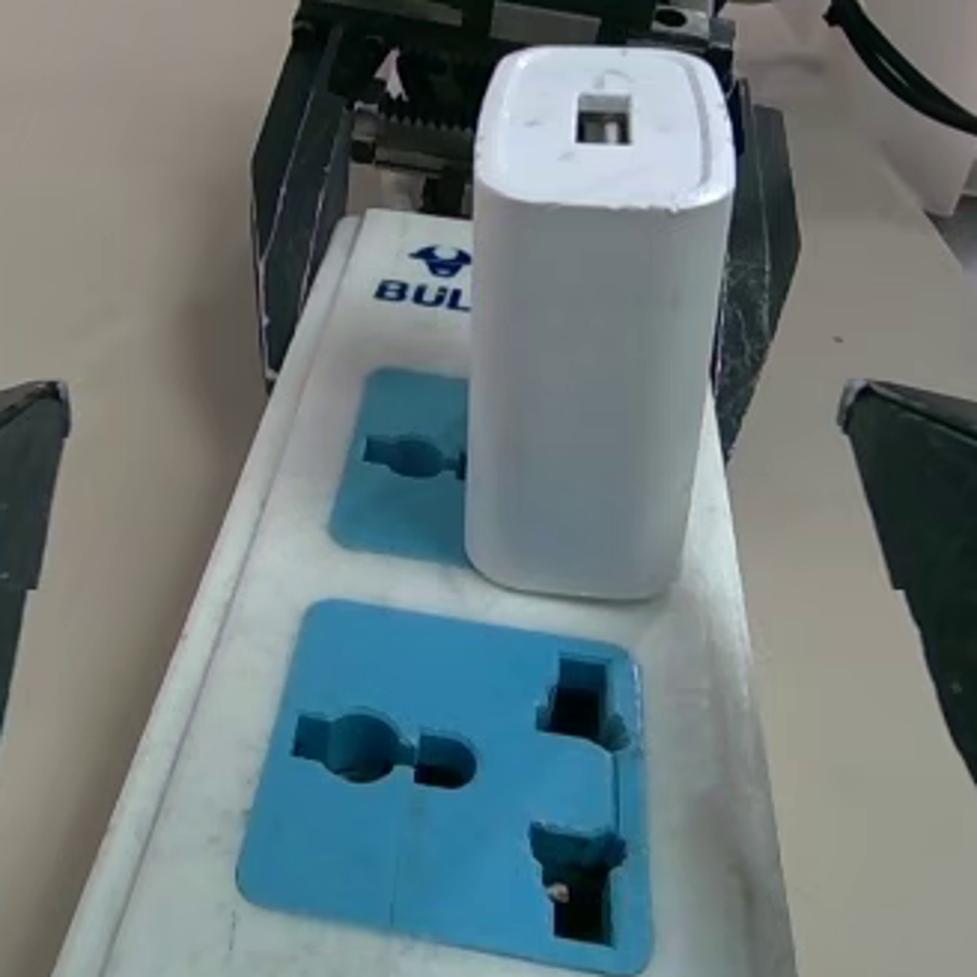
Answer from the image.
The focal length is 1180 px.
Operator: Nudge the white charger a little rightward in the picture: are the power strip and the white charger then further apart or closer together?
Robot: further apart
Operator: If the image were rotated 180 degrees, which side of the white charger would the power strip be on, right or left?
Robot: right
